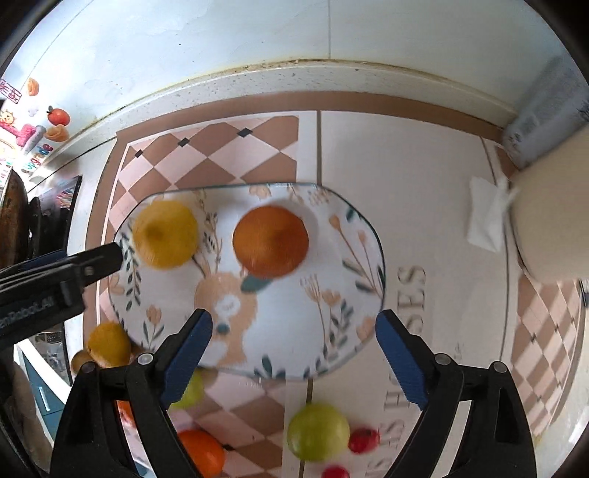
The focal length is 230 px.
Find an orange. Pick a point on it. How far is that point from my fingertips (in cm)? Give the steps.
Where the fingertips would meet: at (294, 312), depth ≈ 12.9 cm
Orange: at (270, 241), depth ≈ 14.5 cm
Forward = object depth − fingertip depth = 14.5 − 12.9 = 1.6 cm
Right of the fingertips ≈ -1.5 cm
Down from the fingertips ≈ -4.2 cm
Total distance = √(forward² + right² + down²) = √(1.6² + (-1.5)² + (-4.2)²) = 4.7 cm
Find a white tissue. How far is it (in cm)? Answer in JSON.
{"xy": [486, 217], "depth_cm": 16.8}
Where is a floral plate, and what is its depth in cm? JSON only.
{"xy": [342, 279], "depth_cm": 18.3}
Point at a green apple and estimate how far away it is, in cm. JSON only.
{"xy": [318, 430], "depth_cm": 13.4}
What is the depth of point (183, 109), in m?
0.24
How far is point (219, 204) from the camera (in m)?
0.20
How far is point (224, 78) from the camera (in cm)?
20.3
